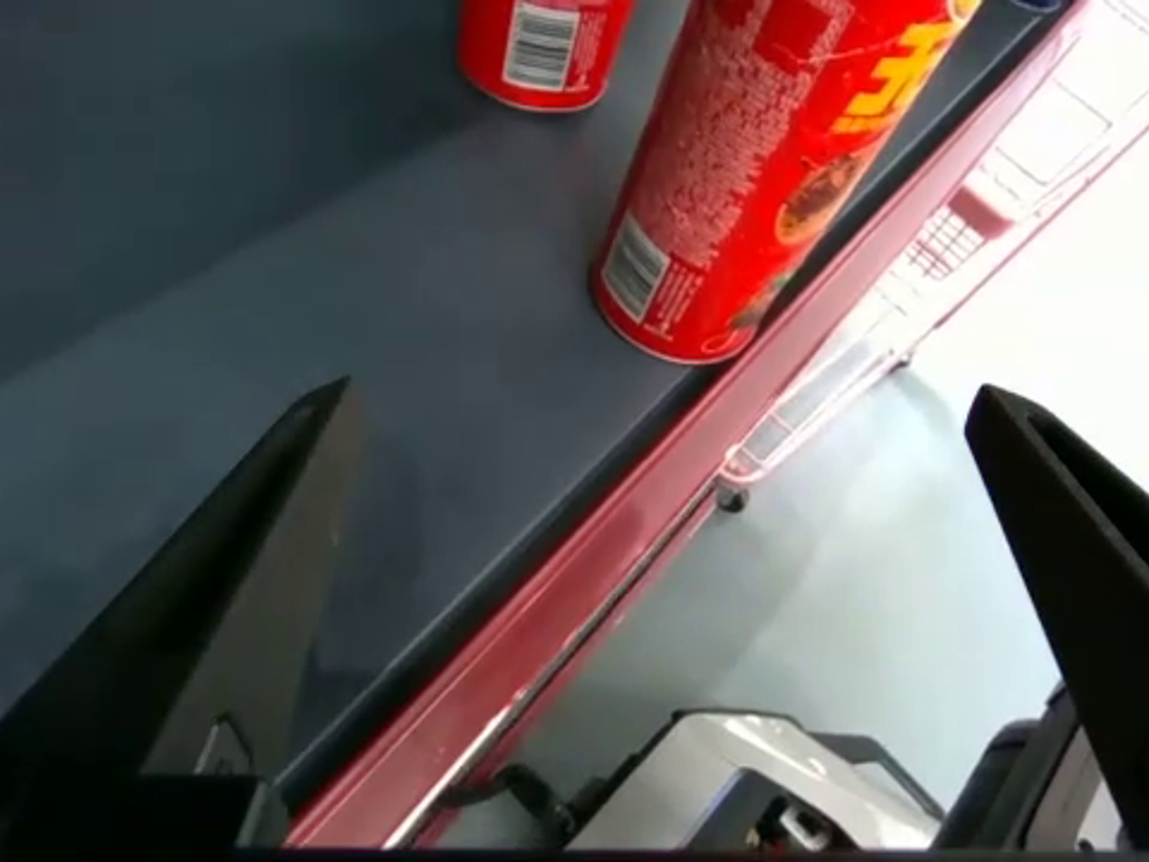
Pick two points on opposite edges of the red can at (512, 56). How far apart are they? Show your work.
Real size ≈ 6.4 cm
Opposite edges: (458, 56), (613, 56)
Size in pixels = 613 - 458 = 155 px
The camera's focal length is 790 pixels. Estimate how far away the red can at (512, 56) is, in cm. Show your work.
Depth = focal length × real size / size in pixels = 790 × 6.4 / 155 = 32.6 cm
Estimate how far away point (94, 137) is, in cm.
27.2
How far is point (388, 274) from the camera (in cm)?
27.4
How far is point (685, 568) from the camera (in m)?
1.283
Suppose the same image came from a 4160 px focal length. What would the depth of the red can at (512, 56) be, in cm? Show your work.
Depth = focal length × real size / size in pixels = 4160 × 6.4 / 155 = 171.8 cm
